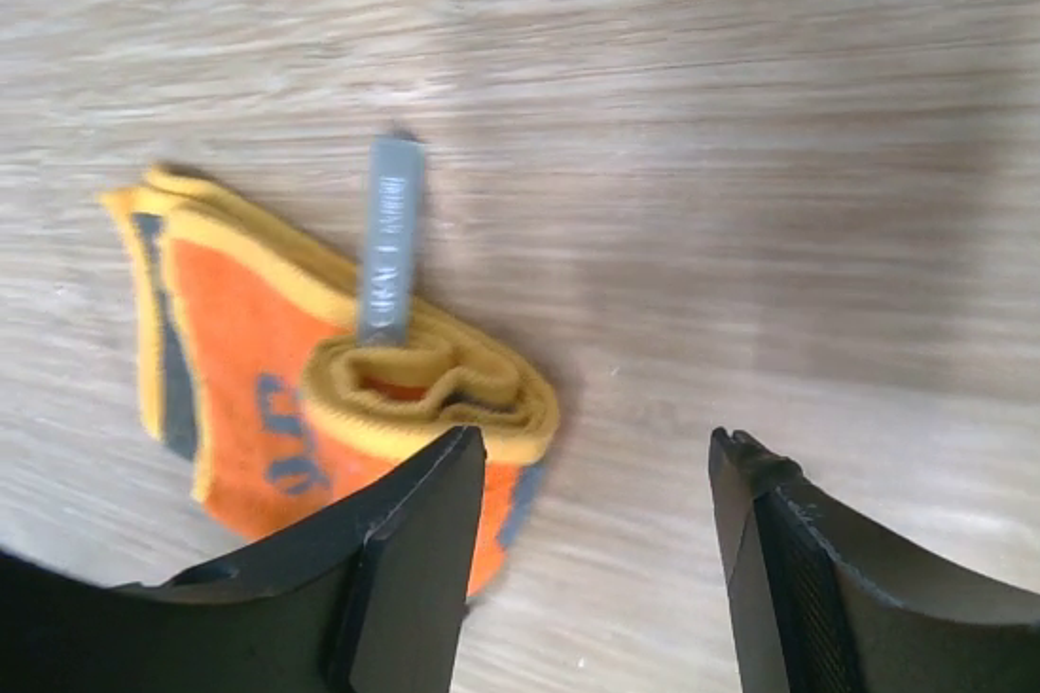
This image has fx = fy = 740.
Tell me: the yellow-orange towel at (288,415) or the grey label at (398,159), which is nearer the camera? The grey label
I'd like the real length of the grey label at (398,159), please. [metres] Roughly 0.052 metres
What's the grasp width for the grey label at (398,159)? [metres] Roughly 0.012 metres
